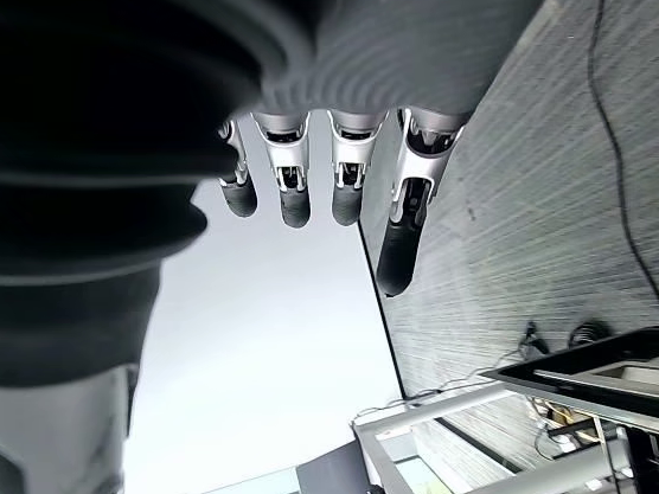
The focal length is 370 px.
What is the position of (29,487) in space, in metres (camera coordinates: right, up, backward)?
(-0.051, -0.041, -0.059)

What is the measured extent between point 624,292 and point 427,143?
77.5 cm

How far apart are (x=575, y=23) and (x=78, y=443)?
2.889 ft

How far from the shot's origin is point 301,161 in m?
0.144

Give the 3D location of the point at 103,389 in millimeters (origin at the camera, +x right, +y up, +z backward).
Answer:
(-38, -24, -60)

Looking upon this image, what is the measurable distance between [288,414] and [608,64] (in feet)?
5.871

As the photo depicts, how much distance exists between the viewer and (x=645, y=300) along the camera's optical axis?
649mm

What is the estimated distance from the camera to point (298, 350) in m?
1.908

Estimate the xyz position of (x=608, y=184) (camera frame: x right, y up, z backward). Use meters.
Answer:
(0.487, 0.108, -0.677)

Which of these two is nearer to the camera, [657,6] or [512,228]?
[657,6]

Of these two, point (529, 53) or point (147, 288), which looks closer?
point (147, 288)

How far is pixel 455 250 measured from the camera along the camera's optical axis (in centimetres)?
124.6

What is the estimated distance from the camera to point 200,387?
180.4 centimetres

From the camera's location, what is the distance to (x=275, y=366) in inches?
73.81

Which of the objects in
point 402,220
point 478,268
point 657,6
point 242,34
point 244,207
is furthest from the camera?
point 478,268

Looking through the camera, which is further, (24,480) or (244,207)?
(244,207)

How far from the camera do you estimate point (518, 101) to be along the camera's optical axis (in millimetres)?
853

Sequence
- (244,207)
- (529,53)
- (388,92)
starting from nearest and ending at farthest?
(388,92)
(244,207)
(529,53)

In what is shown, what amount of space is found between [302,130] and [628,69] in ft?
2.331

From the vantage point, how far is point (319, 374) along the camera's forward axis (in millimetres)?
1901

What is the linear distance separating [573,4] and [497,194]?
1.361 ft

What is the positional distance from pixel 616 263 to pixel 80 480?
84.3cm

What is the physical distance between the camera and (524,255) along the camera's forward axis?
929 millimetres
